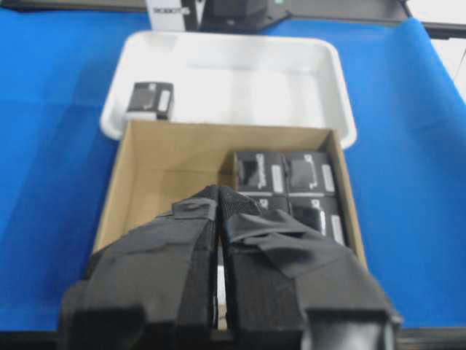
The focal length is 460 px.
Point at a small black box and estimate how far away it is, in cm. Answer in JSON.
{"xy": [308, 169], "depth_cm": 45.2}
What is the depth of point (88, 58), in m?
0.650
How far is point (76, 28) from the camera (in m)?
0.706
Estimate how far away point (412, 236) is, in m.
0.454
